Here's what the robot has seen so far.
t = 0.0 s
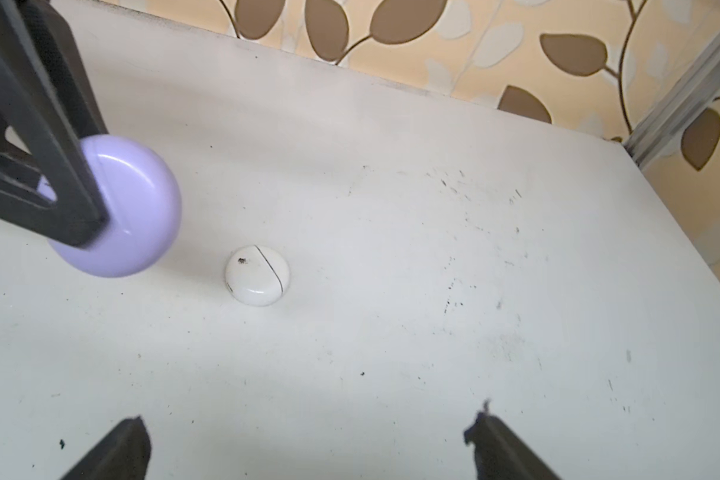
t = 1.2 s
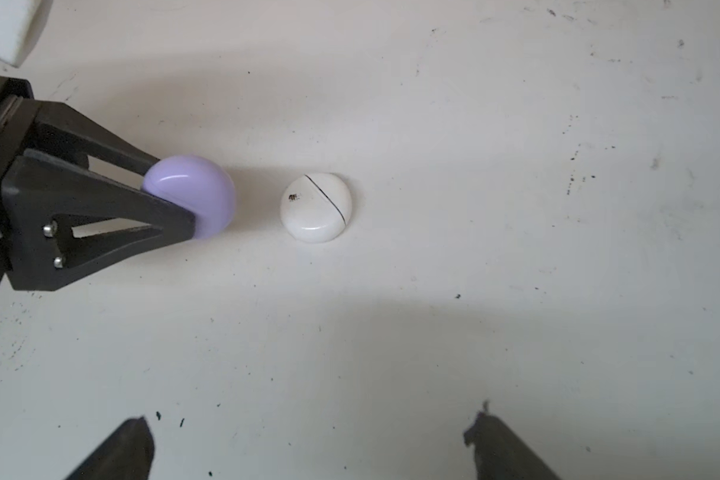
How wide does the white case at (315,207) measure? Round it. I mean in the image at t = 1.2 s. Maybe 0.05 m.
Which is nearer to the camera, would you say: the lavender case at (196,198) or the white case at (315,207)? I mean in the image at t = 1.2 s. The lavender case sits closer.
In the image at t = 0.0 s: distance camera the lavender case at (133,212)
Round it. The camera is 0.14 m from the lavender case at (133,212).
